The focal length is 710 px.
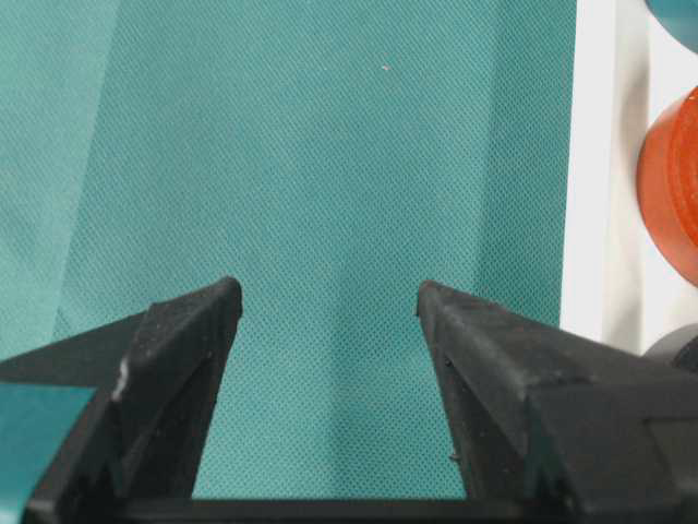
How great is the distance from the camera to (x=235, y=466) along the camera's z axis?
0.206 meters

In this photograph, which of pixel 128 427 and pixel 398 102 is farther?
pixel 398 102

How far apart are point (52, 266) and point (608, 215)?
0.565ft

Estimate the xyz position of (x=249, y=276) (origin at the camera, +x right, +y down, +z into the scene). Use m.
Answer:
(-0.029, 0.001, 0.215)

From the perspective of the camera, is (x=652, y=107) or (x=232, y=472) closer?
(x=232, y=472)

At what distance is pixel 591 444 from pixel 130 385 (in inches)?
2.19

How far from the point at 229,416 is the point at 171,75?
0.351 feet

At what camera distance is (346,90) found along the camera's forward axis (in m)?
0.228

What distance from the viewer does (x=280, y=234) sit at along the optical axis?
0.218 meters

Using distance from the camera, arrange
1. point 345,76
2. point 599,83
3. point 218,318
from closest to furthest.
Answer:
point 218,318, point 599,83, point 345,76

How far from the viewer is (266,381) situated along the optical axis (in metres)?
0.210

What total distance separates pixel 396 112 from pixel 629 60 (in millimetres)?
82

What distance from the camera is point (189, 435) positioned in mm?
123

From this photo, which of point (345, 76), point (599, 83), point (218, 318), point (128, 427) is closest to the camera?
point (128, 427)

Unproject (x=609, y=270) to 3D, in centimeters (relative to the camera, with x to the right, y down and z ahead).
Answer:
(8.4, -0.1, 22.3)

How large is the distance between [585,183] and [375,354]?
7.8cm

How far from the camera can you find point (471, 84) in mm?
232

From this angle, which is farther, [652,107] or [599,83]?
[652,107]

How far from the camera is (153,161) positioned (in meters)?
0.218

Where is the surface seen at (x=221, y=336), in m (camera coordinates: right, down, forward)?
(-0.024, 0.013, 0.138)

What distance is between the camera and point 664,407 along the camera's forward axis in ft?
0.271

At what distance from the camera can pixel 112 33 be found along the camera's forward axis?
223mm
